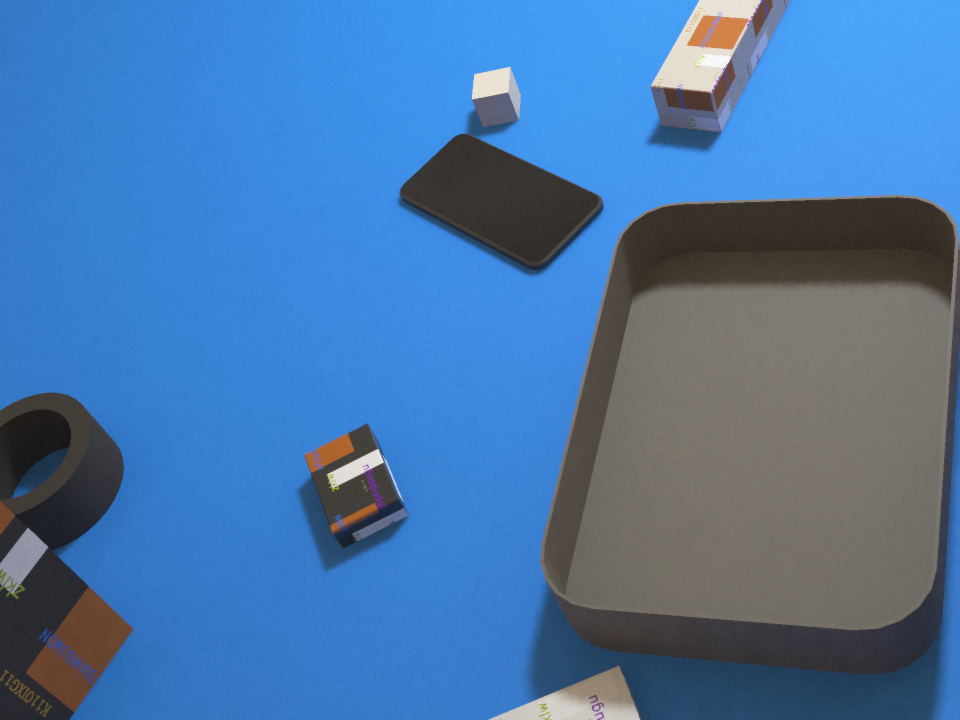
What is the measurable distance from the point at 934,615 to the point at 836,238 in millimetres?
286

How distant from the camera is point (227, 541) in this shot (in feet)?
3.12

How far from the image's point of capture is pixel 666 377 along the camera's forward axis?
919 millimetres

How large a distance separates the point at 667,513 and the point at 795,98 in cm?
36.4

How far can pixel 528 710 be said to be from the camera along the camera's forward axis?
79.2cm

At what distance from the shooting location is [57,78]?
1.37 m

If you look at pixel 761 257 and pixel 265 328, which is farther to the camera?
pixel 265 328

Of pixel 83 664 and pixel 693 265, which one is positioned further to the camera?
pixel 693 265

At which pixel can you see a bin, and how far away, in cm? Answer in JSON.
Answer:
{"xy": [766, 436], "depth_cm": 86.7}

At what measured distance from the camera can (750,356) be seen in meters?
0.91

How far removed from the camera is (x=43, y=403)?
101.9cm

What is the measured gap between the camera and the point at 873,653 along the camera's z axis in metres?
0.74

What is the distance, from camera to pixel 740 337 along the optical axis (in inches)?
36.23

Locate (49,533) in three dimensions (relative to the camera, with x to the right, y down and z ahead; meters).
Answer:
(-0.299, 0.121, 0.981)

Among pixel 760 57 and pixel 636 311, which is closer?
pixel 636 311

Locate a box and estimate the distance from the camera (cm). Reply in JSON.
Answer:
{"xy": [355, 486], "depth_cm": 91.9}

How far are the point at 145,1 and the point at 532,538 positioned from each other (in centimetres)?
79.9

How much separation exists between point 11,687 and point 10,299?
42.8 cm

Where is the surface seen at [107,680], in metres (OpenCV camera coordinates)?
(-0.241, 0.207, 0.910)
